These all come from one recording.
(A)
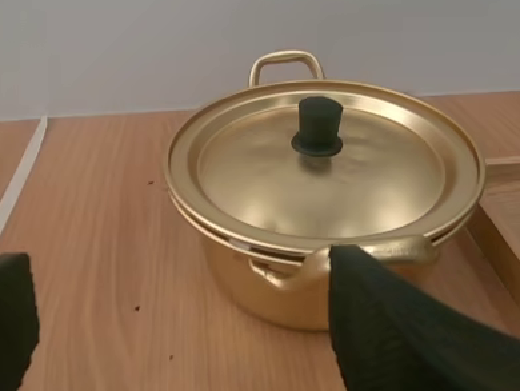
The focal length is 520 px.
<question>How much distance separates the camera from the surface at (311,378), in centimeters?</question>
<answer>roughly 25.9 centimetres</answer>
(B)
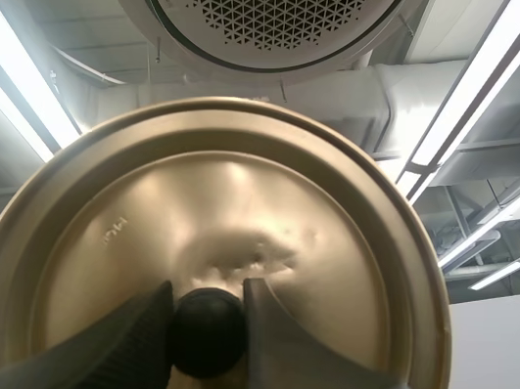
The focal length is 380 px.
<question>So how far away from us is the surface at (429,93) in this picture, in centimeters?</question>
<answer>roughly 193.9 centimetres</answer>
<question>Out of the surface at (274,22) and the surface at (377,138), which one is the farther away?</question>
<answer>the surface at (377,138)</answer>
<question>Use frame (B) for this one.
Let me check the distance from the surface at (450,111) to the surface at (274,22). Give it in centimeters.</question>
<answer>roughly 100.4 centimetres</answer>
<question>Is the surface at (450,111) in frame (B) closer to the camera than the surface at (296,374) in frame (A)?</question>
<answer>no</answer>
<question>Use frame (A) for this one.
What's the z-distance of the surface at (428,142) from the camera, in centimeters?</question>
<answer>roughly 30.0 centimetres</answer>
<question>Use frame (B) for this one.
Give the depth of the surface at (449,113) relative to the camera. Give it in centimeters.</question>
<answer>roughly 171.9 centimetres</answer>
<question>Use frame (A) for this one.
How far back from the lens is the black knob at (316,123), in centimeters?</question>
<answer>roughly 26.8 centimetres</answer>
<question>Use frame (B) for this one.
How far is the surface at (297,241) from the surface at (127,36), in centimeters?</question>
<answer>roughly 219.4 centimetres</answer>
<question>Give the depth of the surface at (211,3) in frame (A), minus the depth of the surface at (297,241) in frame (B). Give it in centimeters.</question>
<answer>27.9 centimetres</answer>
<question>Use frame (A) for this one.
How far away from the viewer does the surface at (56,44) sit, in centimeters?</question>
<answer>roughly 43.6 centimetres</answer>
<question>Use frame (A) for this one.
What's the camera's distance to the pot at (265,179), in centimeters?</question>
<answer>roughly 26.6 centimetres</answer>
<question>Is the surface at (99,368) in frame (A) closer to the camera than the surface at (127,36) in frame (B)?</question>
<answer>yes</answer>
